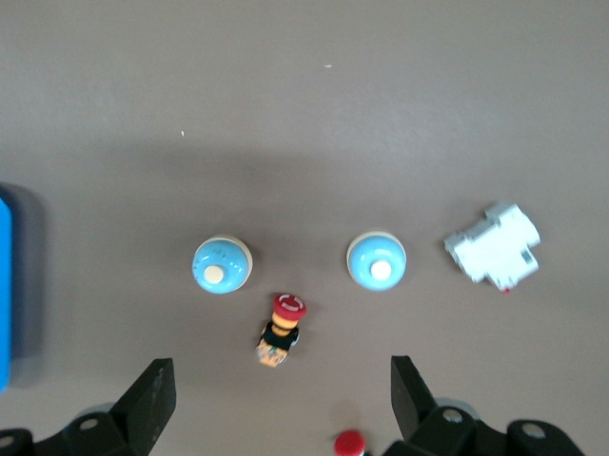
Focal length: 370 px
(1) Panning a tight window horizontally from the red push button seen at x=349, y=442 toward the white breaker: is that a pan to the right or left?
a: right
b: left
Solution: a
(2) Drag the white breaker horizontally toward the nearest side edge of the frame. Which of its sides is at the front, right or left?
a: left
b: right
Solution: b
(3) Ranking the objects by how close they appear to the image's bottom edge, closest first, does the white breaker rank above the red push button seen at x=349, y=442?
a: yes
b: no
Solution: b
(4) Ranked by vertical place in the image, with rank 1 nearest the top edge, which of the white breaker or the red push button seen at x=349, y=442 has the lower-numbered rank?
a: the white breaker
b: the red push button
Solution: a
